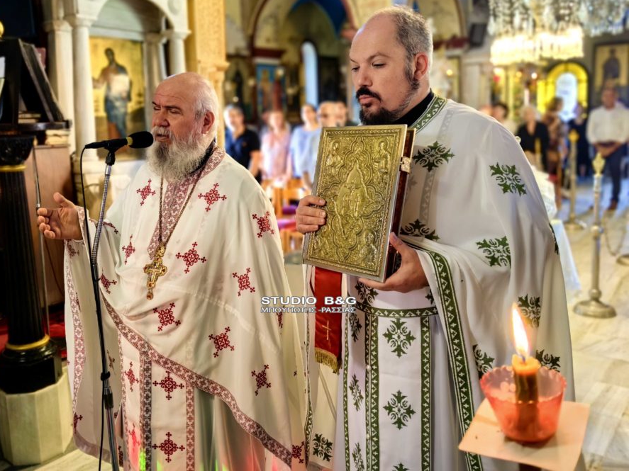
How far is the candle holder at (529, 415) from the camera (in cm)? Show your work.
Endpoints: (481, 388), (565, 388)
Physical size ≈ 8.0 cm
Apparent size = 565 − 481 = 84 px
Focal length ≈ 570 px
Distance from the camera = focal length × physical size / apparent size = 570 × 8.0 / 84 = 54.3 cm
